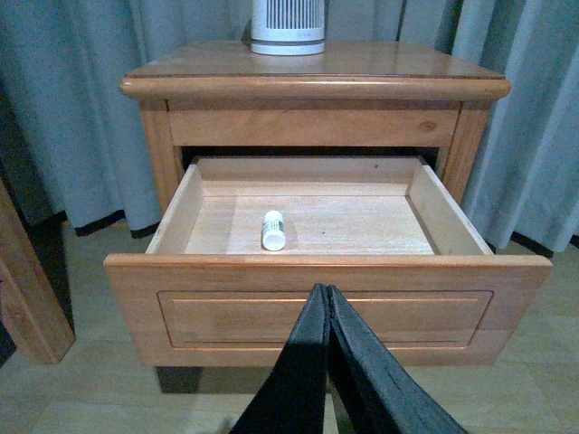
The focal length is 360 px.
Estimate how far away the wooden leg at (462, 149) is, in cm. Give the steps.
True span ≈ 3.7 cm
Endpoints: (450, 146), (475, 153)
Span in pixels = √((475 - 450)² + (153 - 146)²) = 26 px
Depth = focal length × true span / span in pixels = 360 × 3.7 / 26 = 51.2 cm
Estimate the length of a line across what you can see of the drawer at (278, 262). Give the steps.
True span ≈ 37.5 cm
Endpoints: (105, 262), (548, 262)
Span in pixels = 548 - 105 = 443 px
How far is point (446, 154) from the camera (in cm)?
50.9
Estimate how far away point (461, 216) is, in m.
0.422
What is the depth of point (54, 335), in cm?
65.0
